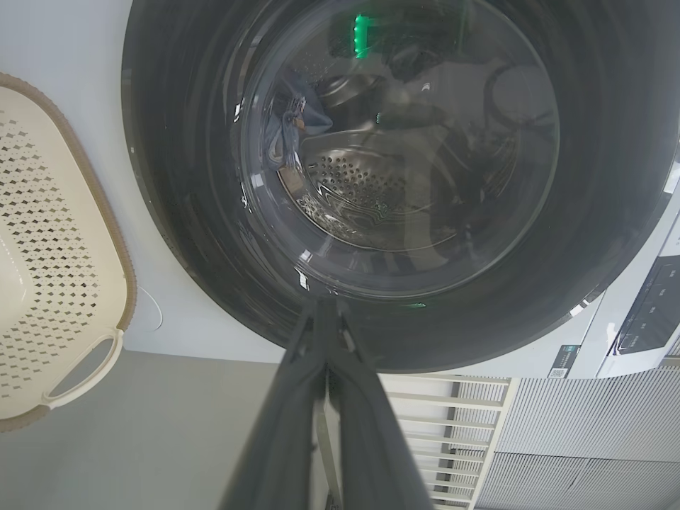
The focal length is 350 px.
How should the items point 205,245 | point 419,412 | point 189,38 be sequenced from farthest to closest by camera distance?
point 419,412 → point 205,245 → point 189,38

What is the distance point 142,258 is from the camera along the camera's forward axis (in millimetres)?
423

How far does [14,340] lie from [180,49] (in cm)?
36.8

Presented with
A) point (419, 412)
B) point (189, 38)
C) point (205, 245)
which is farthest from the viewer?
point (419, 412)

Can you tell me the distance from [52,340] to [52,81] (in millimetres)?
274

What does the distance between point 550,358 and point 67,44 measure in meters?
0.61

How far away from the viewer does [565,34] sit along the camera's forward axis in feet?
0.79

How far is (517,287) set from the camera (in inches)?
13.72

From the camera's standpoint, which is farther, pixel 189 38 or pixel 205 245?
pixel 205 245

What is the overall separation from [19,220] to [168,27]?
0.992 ft

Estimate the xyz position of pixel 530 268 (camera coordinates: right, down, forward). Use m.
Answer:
(0.184, 0.013, 0.337)

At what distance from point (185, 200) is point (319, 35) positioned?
189mm

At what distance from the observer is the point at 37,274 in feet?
1.34

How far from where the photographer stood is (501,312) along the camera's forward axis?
0.36m

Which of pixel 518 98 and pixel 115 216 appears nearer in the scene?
pixel 518 98

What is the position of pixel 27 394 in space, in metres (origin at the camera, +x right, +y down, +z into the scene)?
(-0.300, 0.134, 0.320)

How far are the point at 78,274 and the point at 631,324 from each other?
0.65 m

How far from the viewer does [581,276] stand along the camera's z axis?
12.30 inches

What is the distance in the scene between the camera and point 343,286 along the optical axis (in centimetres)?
40.2

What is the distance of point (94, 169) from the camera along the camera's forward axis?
0.36 m

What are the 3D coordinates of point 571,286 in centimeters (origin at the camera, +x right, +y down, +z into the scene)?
(21.5, 2.9, 32.2)

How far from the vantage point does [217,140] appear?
0.31 metres

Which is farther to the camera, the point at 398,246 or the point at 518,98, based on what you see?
the point at 398,246
